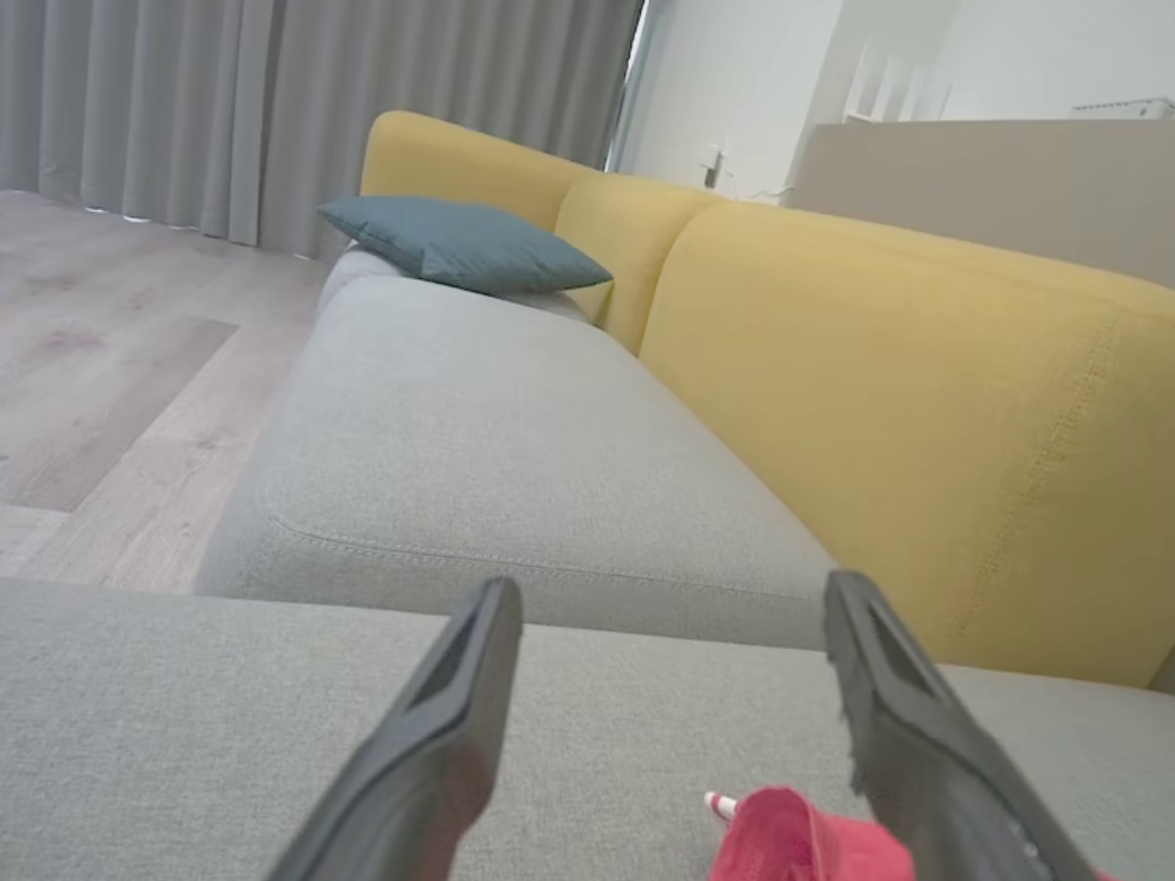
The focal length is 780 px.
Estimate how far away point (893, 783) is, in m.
0.081
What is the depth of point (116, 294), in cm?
201.9
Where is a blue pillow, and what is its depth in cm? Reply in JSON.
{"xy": [458, 242], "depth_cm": 156.3}
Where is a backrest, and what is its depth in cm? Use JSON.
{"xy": [1000, 412], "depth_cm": 67.8}
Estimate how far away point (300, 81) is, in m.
3.008
